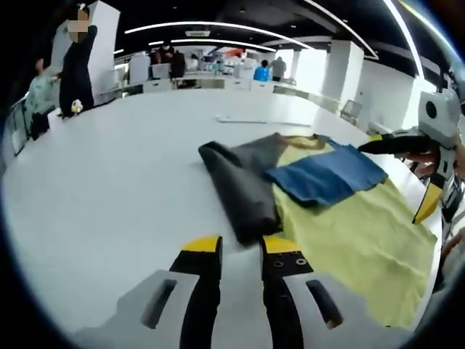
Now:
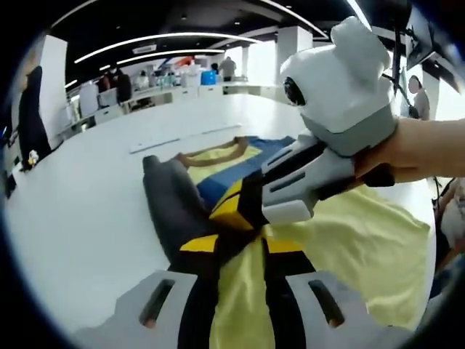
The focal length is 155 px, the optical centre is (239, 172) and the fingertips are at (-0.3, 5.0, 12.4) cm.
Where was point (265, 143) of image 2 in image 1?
[335, 145]
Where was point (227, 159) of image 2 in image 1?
[313, 148]
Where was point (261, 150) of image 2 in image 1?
[334, 149]
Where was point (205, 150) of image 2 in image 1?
[295, 136]
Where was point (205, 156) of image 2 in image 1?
[298, 141]
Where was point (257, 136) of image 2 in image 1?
[329, 137]
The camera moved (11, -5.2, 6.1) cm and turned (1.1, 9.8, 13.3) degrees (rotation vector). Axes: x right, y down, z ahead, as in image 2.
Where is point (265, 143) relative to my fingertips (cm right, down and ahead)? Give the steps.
Same point in image 1: (335, 145)
Lens distortion: too large to triangulate
Estimated depth ≈ 30.3 cm
Right of the camera ≈ 5.3 cm
Down from the camera ≈ -5.8 cm
From the fingertips = (right, down, depth) - fingertips = (5.3, -5.8, 30.3) - (-0.3, 5.0, 12.4) = (5.6, -10.8, 17.9) cm
Would closing now pinch that exact spot? no
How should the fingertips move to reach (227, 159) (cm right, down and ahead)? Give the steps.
Same point in image 1: (313, 148)
Lens distortion: too large to triangulate
Estimated depth ≈ 25.3 cm
Right of the camera = (x - centre x) * depth / focal length = (227 - 239) * 25.3 / 155 = -2.0 cm
Down from the camera = (y - centre y) * depth / focal length = (159 - 172) * 25.3 / 155 = -2.1 cm
From the fingertips = (right, down, depth) - fingertips = (-2.0, -2.1, 25.3) - (-0.3, 5.0, 12.4) = (-1.7, -7.1, 12.9) cm
Would closing now pinch that exact spot? no
